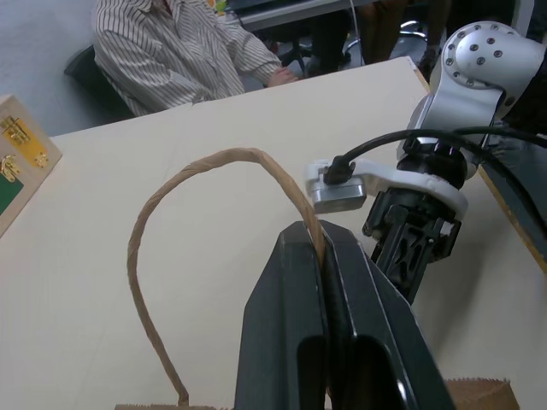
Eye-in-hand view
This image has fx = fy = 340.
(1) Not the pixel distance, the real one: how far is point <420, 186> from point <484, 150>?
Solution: 57 mm
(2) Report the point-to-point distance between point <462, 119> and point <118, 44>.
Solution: That's roughly 884 mm.
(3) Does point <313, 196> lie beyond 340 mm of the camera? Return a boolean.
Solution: false
